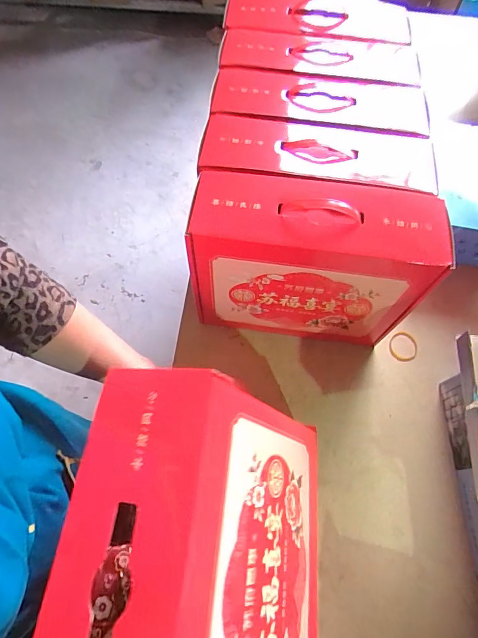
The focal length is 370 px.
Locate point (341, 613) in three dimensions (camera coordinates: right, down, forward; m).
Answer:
(0.145, 0.413, 0.522)

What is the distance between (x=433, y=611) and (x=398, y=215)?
55.1 cm

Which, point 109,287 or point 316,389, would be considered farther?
point 109,287

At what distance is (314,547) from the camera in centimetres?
45.4

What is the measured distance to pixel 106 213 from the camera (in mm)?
1725

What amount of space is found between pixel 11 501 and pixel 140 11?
275.2 centimetres

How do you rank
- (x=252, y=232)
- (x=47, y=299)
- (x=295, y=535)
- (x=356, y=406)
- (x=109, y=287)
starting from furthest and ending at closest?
(x=109, y=287) → (x=356, y=406) → (x=252, y=232) → (x=295, y=535) → (x=47, y=299)

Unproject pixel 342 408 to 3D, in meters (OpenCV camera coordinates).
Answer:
(0.183, 0.158, 0.658)

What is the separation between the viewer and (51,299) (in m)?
0.370

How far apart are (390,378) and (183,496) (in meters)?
0.506

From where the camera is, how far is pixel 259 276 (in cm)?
53.6

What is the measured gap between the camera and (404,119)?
55.9 cm

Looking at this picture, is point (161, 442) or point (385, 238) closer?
point (161, 442)

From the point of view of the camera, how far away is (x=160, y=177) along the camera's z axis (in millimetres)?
1847

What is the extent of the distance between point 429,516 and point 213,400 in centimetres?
47.7

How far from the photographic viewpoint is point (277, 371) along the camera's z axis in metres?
0.690

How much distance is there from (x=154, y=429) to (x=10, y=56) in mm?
2757

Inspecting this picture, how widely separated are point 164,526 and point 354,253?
0.365 m

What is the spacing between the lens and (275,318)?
0.642 metres

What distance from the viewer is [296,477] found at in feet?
1.440

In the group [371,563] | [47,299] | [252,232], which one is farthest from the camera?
[371,563]

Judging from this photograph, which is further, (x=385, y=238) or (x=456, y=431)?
(x=456, y=431)

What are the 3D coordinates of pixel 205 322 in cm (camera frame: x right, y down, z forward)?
(-6.3, 0.7, 69.7)
